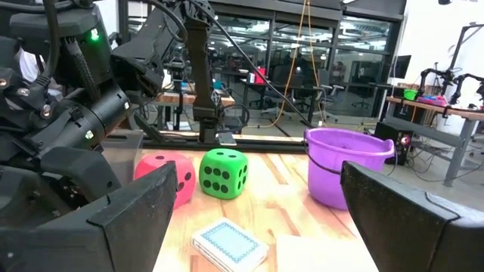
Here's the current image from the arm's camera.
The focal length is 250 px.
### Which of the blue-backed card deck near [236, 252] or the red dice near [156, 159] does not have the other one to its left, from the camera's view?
The red dice

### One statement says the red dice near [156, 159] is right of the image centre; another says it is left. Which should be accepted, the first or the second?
The second

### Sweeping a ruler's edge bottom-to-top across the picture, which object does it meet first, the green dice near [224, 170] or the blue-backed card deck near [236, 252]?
The blue-backed card deck

